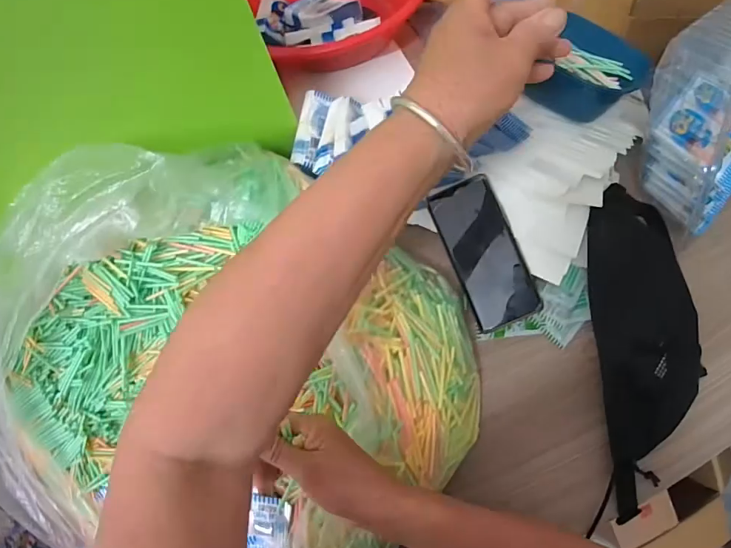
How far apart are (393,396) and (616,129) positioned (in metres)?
0.412

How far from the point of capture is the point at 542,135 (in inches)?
18.05

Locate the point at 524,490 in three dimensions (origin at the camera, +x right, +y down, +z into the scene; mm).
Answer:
(163, 226, 416)

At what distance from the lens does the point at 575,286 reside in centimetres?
47.0

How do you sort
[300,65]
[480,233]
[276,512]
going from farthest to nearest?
1. [480,233]
2. [300,65]
3. [276,512]

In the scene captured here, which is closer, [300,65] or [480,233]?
[300,65]

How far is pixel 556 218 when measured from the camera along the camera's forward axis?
461 mm

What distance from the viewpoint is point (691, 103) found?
0.394 m

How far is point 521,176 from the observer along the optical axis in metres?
0.467

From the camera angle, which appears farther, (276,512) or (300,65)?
(300,65)

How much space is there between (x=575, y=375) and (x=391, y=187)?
337 mm

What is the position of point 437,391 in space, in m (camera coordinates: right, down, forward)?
(0.066, 0.110, 0.412)

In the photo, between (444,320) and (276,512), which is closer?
(276,512)

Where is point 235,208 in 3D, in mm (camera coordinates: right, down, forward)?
(-130, -66, 440)

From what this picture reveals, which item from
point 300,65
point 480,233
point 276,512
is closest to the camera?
point 276,512

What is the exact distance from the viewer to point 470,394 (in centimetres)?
44.3

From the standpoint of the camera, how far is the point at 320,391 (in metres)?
0.433

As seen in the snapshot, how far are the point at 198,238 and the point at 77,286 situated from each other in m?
0.158

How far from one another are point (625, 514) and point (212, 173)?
1.950 feet

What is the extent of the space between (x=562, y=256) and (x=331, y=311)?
1.050 ft

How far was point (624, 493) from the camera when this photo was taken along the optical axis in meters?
0.391

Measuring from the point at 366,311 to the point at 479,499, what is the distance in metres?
0.231

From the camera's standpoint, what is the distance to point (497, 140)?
456mm
